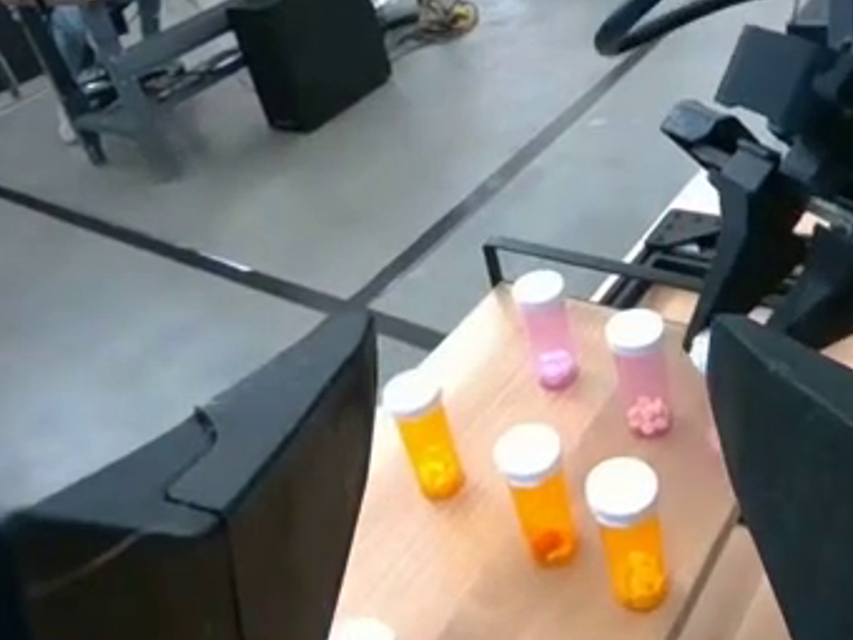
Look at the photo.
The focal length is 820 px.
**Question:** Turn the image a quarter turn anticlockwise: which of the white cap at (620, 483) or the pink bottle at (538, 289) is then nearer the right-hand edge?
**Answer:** the white cap

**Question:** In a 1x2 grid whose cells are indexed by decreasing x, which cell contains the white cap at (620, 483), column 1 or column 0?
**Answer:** column 0

